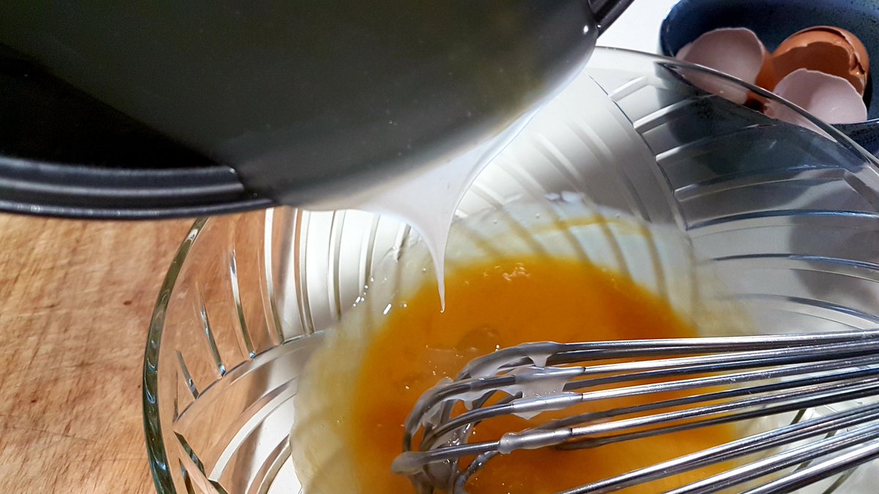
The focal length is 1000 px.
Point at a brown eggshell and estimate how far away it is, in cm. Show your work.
Location: (822, 55)
Edge pixels: (773, 52), (869, 58)
Size in the image = √((869 - 773)² + (58 - 52)²) = 96 px
Physical size ≈ 4.0 cm
Distance = focal length × physical size / size in the image = 1000 × 4.0 / 96 = 41.7 cm
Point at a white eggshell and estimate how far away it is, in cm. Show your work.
Location: (817, 97)
Edge pixels: (773, 91), (866, 105)
Size in the image = √((866 - 773)² + (105 - 91)²) = 94 px
Physical size ≈ 3.8 cm
Distance = focal length × physical size / size in the image = 1000 × 3.8 / 94 = 40.4 cm
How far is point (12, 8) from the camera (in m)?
0.23
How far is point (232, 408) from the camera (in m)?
0.33
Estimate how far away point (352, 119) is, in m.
0.26
